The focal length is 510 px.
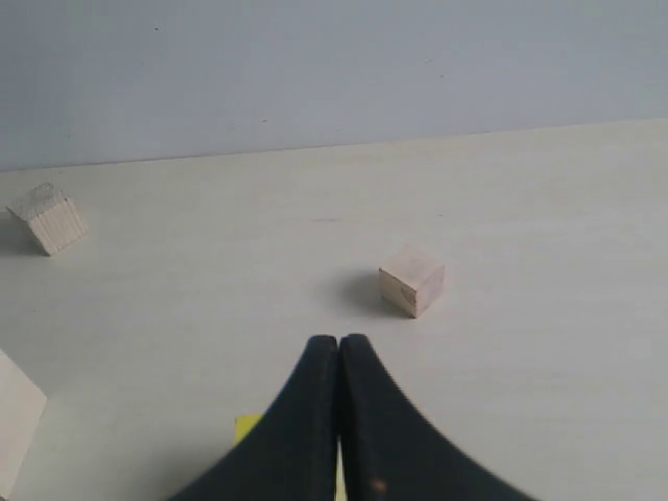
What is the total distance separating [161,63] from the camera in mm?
578

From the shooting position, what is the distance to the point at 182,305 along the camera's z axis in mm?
484

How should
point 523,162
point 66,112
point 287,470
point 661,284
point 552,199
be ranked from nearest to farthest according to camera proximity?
1. point 287,470
2. point 661,284
3. point 552,199
4. point 523,162
5. point 66,112

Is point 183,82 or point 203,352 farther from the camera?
point 183,82

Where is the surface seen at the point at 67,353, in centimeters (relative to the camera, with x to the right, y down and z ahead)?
(-23.3, 10.8, 45.8)

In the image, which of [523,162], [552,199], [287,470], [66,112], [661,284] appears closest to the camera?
[287,470]

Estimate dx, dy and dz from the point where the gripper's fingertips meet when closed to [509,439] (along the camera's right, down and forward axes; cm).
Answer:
(12.2, 11.2, 24.1)

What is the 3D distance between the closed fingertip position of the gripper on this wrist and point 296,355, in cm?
31.9

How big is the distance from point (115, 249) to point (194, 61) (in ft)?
0.738

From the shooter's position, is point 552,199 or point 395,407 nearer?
point 395,407

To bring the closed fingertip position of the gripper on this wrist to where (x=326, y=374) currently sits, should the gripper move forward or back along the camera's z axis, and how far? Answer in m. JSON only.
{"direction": "back", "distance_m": 0.025}

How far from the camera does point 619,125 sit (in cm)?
61.1

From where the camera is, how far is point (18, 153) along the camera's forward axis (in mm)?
673

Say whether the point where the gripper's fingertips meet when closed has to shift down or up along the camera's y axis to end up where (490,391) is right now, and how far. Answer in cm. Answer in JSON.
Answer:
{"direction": "down", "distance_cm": 8.7}

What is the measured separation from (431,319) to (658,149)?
346mm

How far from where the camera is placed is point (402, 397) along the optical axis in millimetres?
88

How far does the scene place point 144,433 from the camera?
0.395 m

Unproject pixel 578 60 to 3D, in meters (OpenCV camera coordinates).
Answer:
(0.267, -0.185, 0.561)

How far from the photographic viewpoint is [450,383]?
15.60 inches

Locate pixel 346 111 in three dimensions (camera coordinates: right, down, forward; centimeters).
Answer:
(1.7, -14.3, 61.3)

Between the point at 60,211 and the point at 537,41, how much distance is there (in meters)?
0.532

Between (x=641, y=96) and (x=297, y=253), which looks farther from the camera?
(x=641, y=96)

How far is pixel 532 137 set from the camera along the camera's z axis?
24.12 inches

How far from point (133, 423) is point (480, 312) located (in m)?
0.295

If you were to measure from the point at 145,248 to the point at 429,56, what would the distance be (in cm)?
36.9

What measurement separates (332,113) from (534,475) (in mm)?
429

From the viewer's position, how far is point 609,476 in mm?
338
